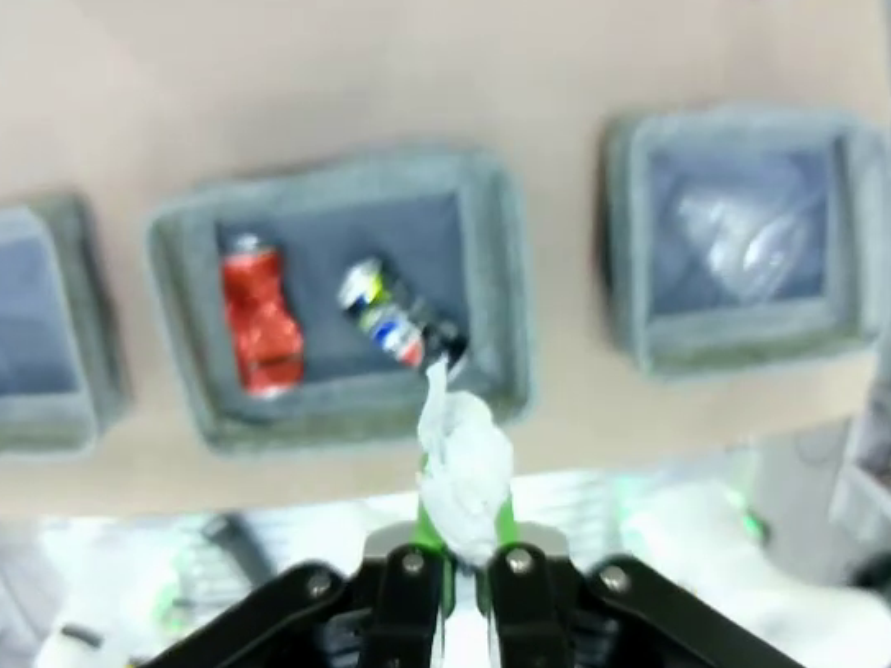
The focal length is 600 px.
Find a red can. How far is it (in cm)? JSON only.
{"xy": [266, 335], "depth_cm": 48.4}
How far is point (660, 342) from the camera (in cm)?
52.9
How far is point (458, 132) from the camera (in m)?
0.475
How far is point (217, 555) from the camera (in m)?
0.772
